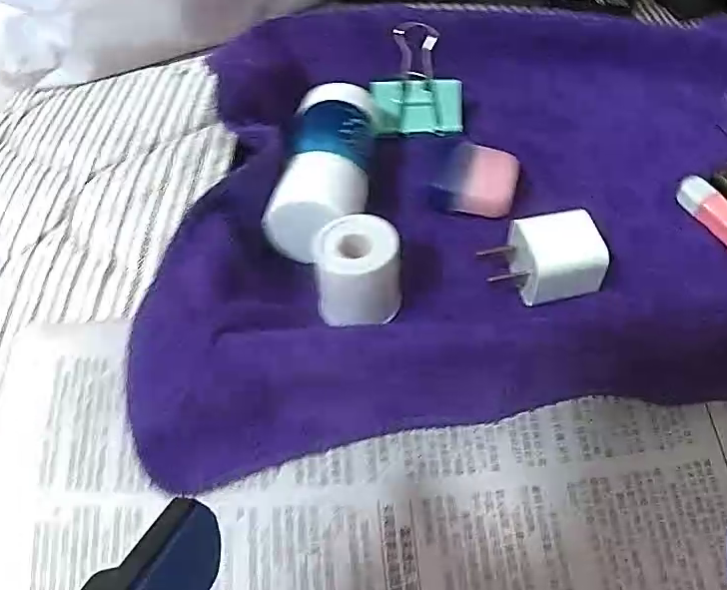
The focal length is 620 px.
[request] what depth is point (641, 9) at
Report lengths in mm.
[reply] 393 mm
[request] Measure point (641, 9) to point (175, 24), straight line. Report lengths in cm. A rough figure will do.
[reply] 33 cm
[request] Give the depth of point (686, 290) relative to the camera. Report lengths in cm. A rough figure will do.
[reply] 23 cm
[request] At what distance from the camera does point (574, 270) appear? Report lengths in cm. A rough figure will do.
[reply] 21 cm
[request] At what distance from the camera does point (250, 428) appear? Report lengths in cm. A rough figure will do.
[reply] 19 cm
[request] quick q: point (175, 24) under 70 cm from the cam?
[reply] Yes
